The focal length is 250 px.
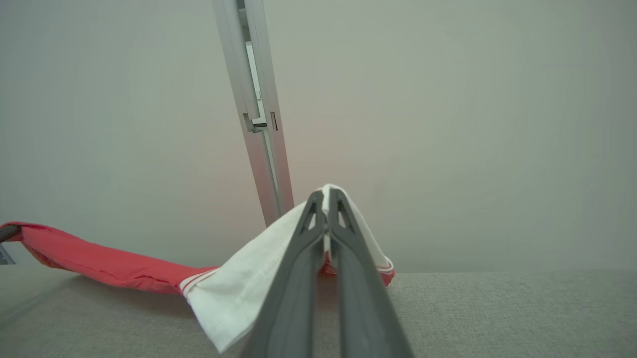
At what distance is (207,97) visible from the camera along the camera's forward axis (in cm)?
45.7

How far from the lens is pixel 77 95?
0.483 meters

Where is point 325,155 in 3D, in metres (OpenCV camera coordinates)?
(0.015, -0.043, 0.478)

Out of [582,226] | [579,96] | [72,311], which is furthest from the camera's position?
[582,226]

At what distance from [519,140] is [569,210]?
0.617 ft

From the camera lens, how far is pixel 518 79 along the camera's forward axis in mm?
383

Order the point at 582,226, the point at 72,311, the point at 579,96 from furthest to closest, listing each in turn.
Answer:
1. the point at 582,226
2. the point at 579,96
3. the point at 72,311

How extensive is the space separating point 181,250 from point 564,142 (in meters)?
0.848

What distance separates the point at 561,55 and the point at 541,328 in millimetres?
407

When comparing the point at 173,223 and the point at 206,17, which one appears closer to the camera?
the point at 206,17

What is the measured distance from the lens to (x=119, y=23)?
414 mm

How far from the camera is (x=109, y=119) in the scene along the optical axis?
1.633ft

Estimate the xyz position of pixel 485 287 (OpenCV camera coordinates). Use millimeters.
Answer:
(167, 109, 239)

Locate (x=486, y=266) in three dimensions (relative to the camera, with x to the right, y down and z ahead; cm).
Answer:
(36.6, 19.2, 52.3)

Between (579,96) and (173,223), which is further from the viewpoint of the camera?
(173,223)

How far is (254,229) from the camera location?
576 mm

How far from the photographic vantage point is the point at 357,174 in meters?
0.485

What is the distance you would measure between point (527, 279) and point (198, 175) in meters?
0.566

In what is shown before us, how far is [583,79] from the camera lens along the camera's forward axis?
1.211ft

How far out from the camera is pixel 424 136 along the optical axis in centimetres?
43.8

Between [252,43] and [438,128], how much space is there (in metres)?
0.352

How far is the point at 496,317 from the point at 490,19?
0.405 m

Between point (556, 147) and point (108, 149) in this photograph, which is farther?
point (108, 149)
